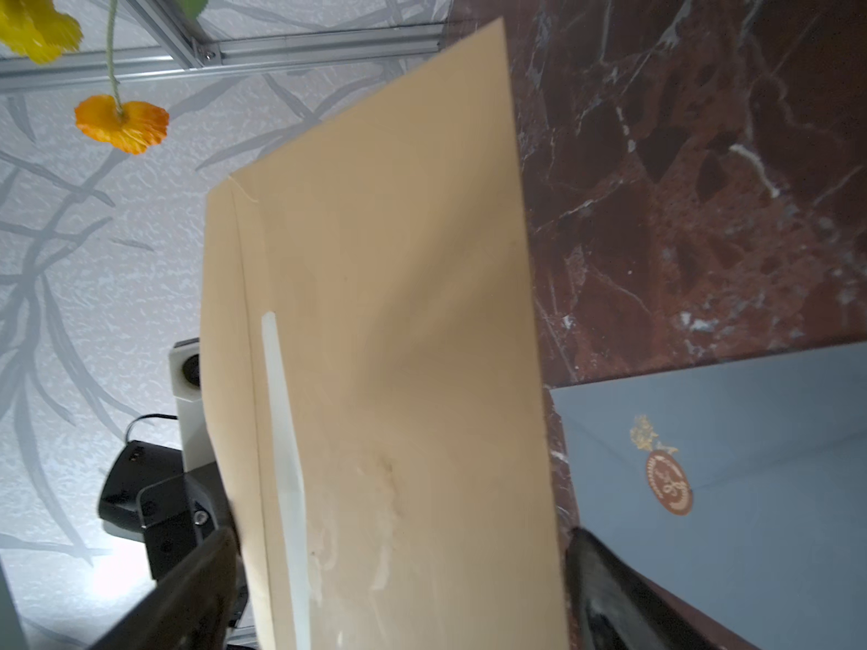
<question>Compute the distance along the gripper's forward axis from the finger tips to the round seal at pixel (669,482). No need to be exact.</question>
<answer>8 centimeters</answer>
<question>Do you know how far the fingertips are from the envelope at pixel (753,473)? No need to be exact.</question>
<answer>15 centimeters</answer>
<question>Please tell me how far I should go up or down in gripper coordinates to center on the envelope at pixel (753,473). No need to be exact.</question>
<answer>down: 3 centimeters</answer>
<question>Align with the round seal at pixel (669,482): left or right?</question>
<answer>right</answer>
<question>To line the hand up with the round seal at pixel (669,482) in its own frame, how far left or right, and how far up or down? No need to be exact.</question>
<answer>right: 14 centimeters, then down: 7 centimeters</answer>
